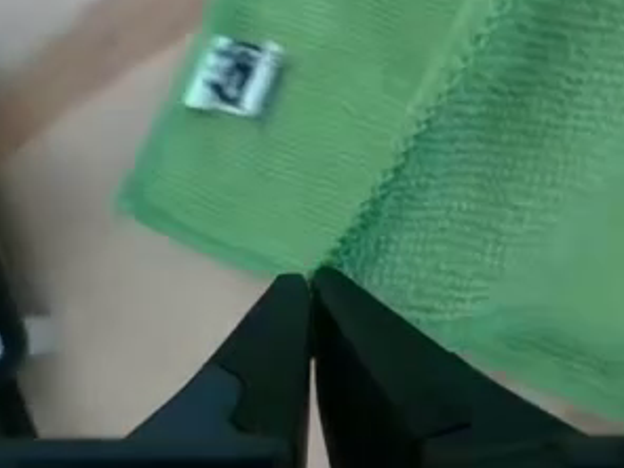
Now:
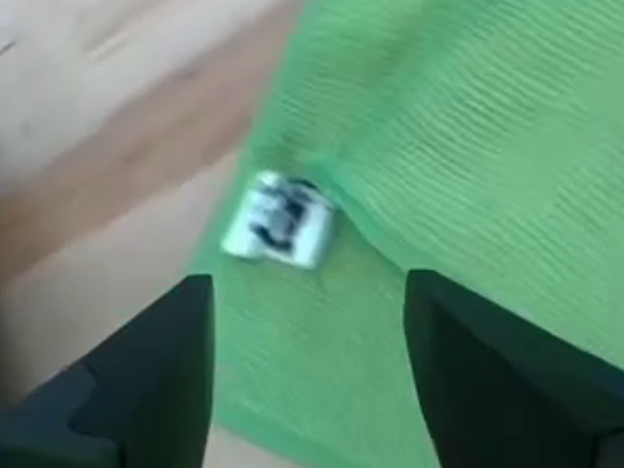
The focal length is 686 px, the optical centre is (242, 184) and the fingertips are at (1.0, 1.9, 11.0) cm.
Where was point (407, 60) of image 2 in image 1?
out of view
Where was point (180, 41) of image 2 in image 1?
out of view
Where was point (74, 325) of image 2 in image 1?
[62, 189]
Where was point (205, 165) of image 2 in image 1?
[167, 44]
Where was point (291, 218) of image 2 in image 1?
[241, 77]
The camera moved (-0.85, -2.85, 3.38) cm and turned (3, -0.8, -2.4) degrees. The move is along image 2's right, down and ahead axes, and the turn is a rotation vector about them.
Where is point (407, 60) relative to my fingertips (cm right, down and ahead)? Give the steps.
Match in image 1: out of view, so can't triangulate
Depth ≈ 16.5 cm
Right of the camera = (x - centre x) · depth / focal length = (407 - 242) · 16.5 / 686 = 4.0 cm
Down from the camera = (y - centre y) · depth / focal length = (60 - 184) · 16.5 / 686 = -3.0 cm
From the fingertips = (right, down, depth) - fingertips = (4.0, -3.0, 16.5) - (1.0, 1.9, 11.0) = (3.0, -4.9, 5.5) cm
Between the fingers? no
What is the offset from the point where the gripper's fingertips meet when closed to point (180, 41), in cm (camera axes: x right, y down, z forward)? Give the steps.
Match in image 1: out of view, so can't triangulate
Depth ≈ 18.8 cm
Right of the camera = (x - centre x) · depth / focal length = (180 - 242) · 18.8 / 686 = -1.7 cm
Down from the camera = (y - centre y) · depth / focal length = (41 - 184) · 18.8 / 686 = -3.9 cm
From the fingertips = (right, down, depth) - fingertips = (-1.7, -3.9, 18.8) - (1.0, 1.9, 11.0) = (-2.7, -5.8, 7.8) cm
Between the fingers? no
